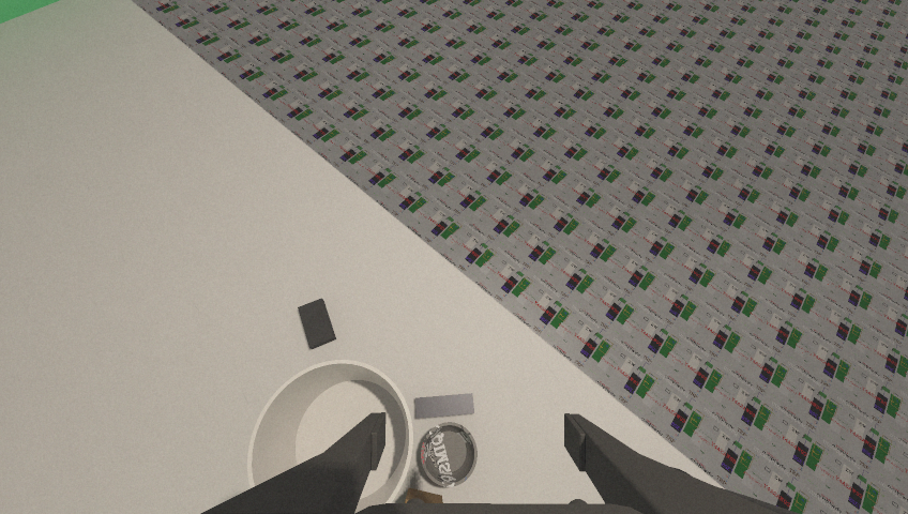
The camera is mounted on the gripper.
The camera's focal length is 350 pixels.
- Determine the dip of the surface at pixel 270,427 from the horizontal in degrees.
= 85
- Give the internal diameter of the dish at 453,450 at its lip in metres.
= 0.056
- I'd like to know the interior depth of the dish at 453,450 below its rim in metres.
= 0.023
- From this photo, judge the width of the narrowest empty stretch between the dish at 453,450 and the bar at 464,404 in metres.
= 0.011
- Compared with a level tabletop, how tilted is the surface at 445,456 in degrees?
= 0
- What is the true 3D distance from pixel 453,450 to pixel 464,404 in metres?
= 0.051
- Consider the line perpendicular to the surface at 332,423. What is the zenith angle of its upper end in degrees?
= 0
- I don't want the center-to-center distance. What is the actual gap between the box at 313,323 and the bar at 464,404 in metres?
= 0.127
